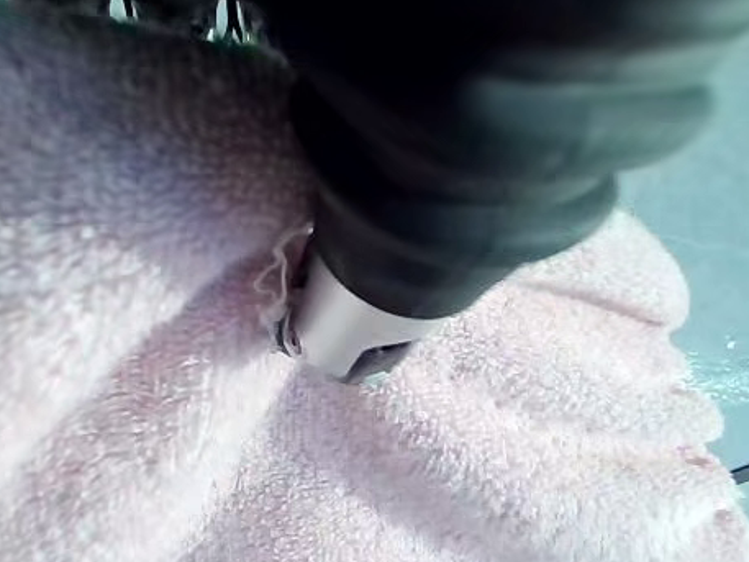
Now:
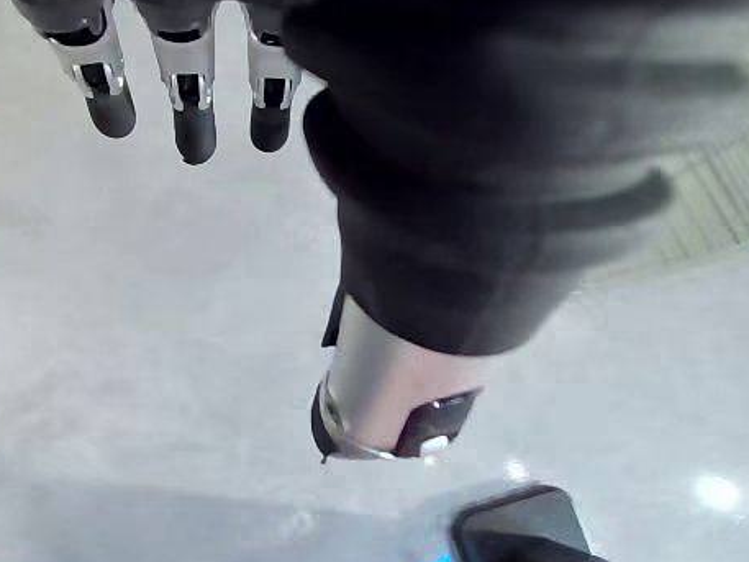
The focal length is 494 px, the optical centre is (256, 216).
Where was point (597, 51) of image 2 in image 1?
on the gripper
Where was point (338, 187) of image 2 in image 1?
on the gripper
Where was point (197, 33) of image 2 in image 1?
moved
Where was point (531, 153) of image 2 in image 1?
on the gripper
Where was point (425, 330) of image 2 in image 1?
on the gripper
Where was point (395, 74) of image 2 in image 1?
on the gripper
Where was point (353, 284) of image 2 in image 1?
on the gripper
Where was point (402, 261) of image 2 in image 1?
on the gripper
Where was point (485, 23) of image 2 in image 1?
on the gripper
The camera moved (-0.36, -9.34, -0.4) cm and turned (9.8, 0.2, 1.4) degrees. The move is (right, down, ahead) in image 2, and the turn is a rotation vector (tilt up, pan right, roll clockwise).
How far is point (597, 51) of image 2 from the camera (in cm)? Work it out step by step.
In image 1: it moves with the camera, so can't triangulate
Depth by eye ≈ 4.4 cm
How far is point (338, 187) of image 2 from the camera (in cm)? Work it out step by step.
In image 1: it moves with the camera, so can't triangulate
Depth by eye ≈ 6.8 cm
